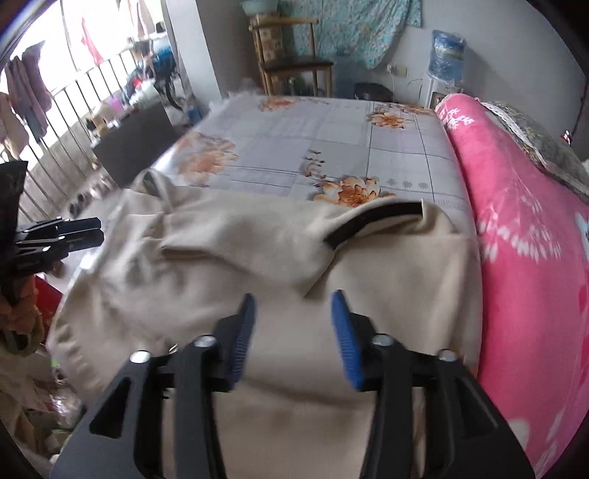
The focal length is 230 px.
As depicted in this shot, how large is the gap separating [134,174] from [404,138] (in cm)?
159.5

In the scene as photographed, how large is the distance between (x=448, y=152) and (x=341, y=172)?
0.728ft

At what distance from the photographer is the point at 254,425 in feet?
0.471

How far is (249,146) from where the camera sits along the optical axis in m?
0.384

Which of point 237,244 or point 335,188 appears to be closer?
point 237,244

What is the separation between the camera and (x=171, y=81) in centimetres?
138.5

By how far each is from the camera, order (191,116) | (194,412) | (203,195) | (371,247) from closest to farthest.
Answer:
(194,412) < (371,247) < (203,195) < (191,116)

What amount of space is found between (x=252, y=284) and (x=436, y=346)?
0.180 m

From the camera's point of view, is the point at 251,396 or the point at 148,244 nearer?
the point at 251,396

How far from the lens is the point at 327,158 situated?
338 millimetres

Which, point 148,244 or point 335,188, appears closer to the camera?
point 148,244

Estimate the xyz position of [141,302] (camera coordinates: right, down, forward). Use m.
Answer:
(-0.167, 0.064, 0.206)

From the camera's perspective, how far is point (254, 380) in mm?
165

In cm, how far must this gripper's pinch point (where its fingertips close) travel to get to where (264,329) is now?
7.4

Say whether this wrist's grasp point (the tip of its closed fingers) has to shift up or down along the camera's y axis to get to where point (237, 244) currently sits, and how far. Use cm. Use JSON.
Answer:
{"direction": "up", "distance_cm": 3.7}

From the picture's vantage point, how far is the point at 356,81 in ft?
4.496

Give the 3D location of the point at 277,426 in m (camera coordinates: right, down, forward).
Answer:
(-0.012, 0.149, 0.142)

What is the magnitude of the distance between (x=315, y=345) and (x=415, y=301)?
98 millimetres

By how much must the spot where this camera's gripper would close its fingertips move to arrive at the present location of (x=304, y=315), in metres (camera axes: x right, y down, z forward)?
(0.010, 0.026, 0.063)

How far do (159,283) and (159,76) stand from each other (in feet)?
6.544

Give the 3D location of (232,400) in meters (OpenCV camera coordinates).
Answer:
(-0.052, 0.136, 0.159)

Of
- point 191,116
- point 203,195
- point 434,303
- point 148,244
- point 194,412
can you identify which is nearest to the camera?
point 194,412

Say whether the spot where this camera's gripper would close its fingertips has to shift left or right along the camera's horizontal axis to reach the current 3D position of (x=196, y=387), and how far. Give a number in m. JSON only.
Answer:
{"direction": "left", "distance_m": 0.029}

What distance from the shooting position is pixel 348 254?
21.4 cm

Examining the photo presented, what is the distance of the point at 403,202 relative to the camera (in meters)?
0.218

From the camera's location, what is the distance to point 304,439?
13.3 cm

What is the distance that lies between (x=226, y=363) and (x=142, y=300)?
20.1 cm
